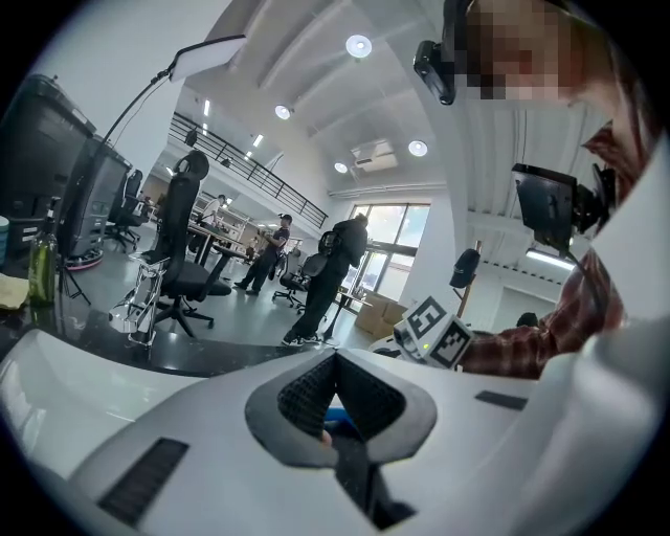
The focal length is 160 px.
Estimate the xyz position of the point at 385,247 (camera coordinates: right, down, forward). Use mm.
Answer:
(1785, -776, 5283)

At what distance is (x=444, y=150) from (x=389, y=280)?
4.125 metres

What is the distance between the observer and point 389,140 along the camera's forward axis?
3986 mm

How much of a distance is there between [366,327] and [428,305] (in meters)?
3.816

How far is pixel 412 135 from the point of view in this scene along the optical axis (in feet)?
11.211

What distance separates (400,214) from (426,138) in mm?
2601

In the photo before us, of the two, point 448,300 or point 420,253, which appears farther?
point 420,253

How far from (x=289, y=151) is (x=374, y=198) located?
3.838 metres

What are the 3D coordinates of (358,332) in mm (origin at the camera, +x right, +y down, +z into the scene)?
(540, 1383, 3335)

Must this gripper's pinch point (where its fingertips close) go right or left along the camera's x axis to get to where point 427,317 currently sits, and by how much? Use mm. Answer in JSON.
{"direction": "right", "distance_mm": 120}

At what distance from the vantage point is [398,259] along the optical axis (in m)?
4.953

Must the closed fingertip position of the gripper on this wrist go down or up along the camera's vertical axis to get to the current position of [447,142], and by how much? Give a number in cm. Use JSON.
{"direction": "up", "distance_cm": 129.1}

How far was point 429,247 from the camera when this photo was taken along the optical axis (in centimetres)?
395.0

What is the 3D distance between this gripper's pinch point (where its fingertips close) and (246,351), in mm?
367

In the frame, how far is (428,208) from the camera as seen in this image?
14.995 feet

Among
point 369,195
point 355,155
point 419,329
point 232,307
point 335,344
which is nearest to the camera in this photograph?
point 419,329

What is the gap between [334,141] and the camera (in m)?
4.952

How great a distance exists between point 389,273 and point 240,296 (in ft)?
14.145

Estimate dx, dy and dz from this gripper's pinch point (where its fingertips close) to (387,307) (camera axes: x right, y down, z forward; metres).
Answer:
(1.249, 0.822, 3.429)

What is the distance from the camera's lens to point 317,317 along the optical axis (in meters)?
1.565

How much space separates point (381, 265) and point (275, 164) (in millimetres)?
5495

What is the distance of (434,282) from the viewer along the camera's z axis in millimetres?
3632

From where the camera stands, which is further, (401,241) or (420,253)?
(401,241)

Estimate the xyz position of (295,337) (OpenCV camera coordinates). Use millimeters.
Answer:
(-401, 710, 1557)

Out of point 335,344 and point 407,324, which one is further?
point 335,344

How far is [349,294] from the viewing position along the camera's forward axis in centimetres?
235.3

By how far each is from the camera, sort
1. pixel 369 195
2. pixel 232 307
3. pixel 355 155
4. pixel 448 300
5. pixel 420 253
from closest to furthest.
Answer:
pixel 232 307 < pixel 448 300 < pixel 420 253 < pixel 355 155 < pixel 369 195
